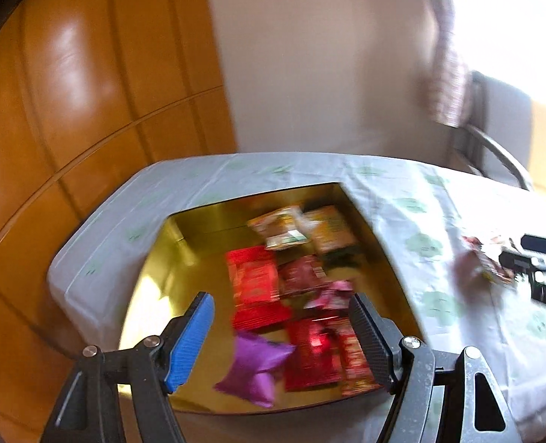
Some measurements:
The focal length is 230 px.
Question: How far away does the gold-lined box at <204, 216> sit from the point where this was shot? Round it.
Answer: It's roughly 14 inches from the lens.

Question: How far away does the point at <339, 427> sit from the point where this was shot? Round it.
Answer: It's roughly 5 inches from the lens.

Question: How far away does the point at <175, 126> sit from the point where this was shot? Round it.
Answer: It's roughly 37 inches from the lens.

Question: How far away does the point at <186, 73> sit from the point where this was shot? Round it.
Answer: It's roughly 36 inches from the lens.

